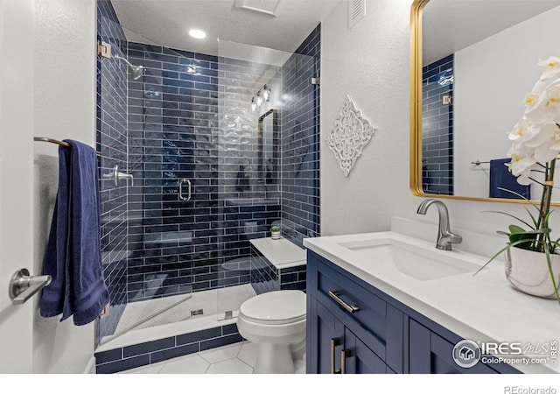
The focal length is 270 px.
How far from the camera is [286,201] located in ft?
8.34

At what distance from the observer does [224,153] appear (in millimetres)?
2359

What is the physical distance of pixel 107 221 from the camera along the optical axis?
191 centimetres

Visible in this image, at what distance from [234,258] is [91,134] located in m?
1.41

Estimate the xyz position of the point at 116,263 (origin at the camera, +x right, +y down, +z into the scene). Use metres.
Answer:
(-1.29, 0.52, 2.15)

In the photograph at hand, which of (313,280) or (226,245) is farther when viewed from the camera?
(226,245)

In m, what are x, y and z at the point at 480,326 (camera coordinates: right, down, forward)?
(0.39, 0.25, 0.53)

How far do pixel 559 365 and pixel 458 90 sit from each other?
3.39 ft

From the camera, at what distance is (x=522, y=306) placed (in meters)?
0.62

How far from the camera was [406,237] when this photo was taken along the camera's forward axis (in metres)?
1.31

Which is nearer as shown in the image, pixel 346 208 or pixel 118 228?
pixel 346 208

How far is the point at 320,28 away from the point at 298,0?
1.06ft

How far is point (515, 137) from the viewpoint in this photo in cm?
65

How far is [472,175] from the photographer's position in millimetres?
1063

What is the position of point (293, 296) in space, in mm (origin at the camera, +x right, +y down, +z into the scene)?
(92, 671, 1838)

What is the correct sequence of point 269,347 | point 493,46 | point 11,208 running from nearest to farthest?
point 11,208 → point 493,46 → point 269,347

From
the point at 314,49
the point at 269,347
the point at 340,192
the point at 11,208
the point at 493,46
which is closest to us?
the point at 11,208

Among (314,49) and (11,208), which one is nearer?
(11,208)

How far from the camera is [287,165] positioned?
249 cm

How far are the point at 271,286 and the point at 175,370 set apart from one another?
82cm

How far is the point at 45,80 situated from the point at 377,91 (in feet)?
5.15

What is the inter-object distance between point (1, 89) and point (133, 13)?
2.07m

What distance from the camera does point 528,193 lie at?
886mm
